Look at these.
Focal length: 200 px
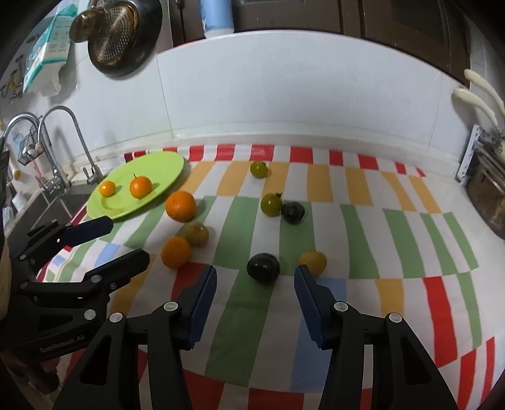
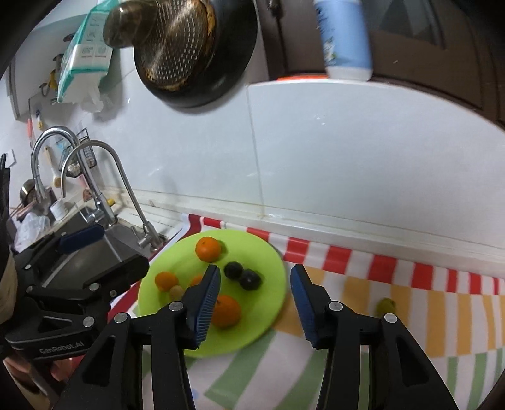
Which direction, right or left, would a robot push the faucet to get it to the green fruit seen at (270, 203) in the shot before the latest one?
Right
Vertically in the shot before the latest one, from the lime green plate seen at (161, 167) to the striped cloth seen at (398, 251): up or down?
Down
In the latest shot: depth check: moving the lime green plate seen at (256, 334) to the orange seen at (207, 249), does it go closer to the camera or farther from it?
Farther
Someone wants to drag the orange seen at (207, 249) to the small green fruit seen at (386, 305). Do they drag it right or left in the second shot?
Right
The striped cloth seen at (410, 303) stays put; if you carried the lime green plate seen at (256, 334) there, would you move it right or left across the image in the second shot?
Right
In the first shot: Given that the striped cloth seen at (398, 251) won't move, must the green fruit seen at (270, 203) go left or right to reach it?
Right
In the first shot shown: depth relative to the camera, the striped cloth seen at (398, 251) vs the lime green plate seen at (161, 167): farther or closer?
Closer
